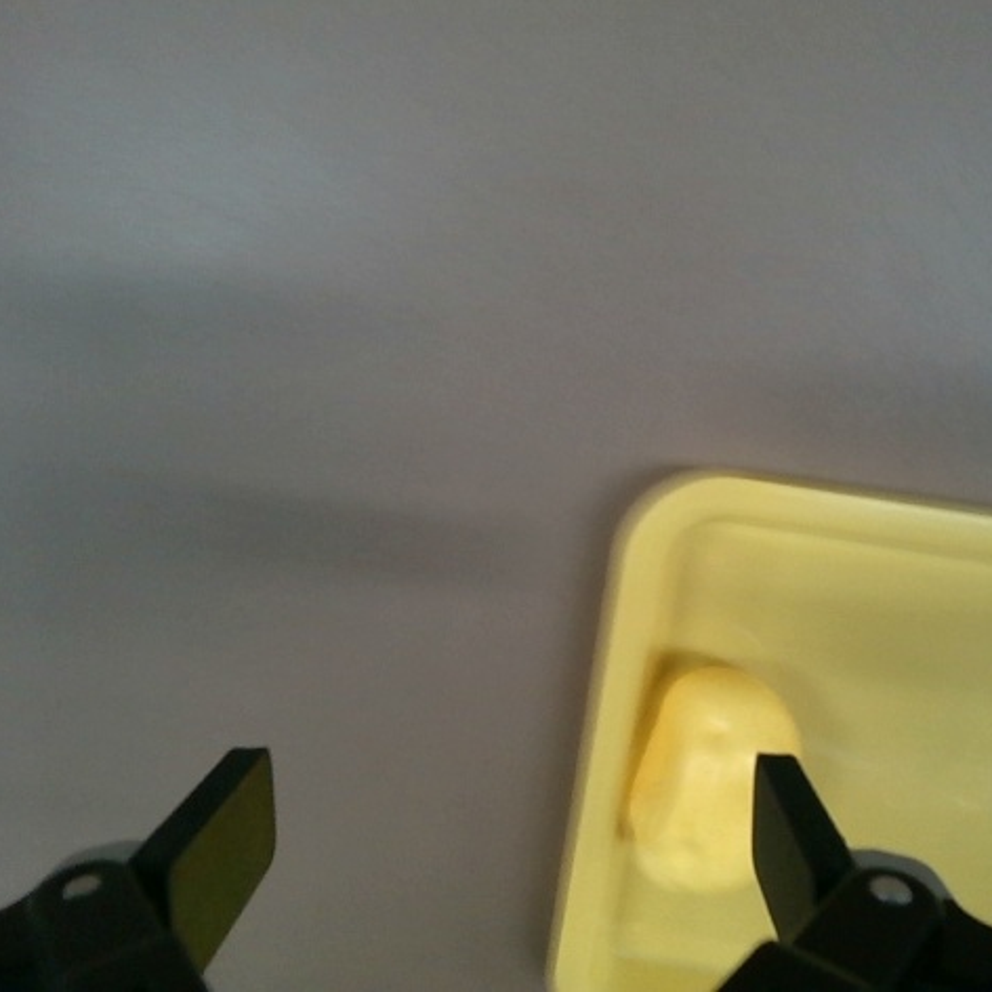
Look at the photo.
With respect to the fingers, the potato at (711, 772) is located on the right.
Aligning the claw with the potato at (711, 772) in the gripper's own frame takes 6.3 cm right and 4.9 cm down.
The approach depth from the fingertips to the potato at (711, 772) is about 12.7 cm.
